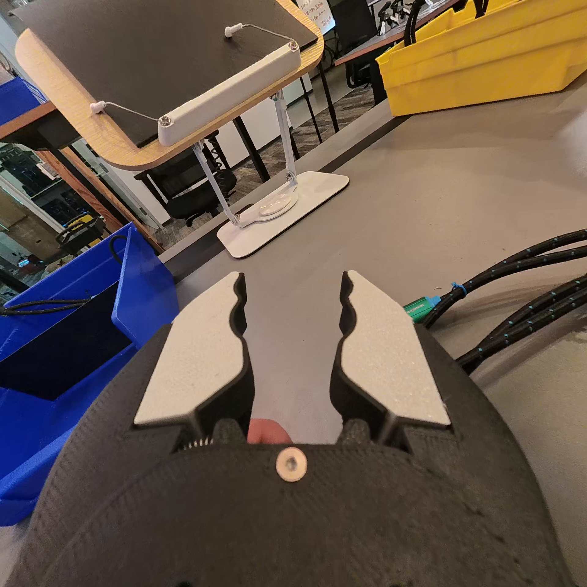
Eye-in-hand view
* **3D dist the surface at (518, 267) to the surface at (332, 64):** 600.3 cm.
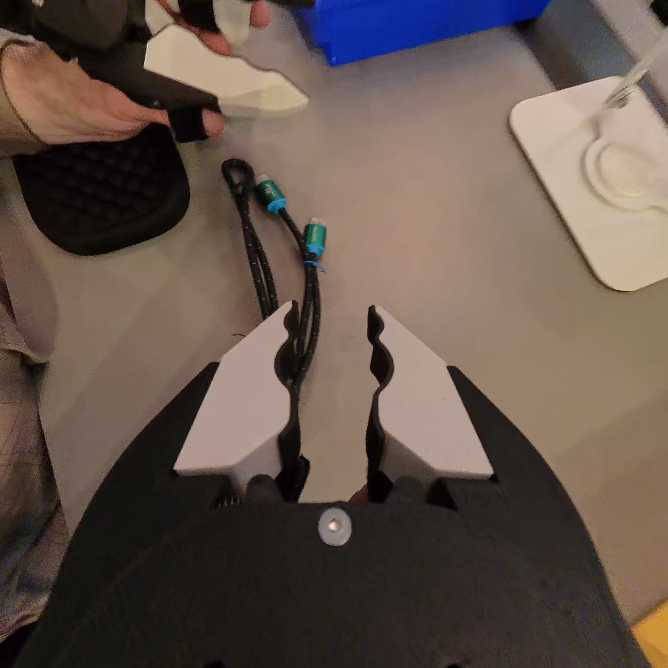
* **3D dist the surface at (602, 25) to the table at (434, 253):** 38.1 cm.
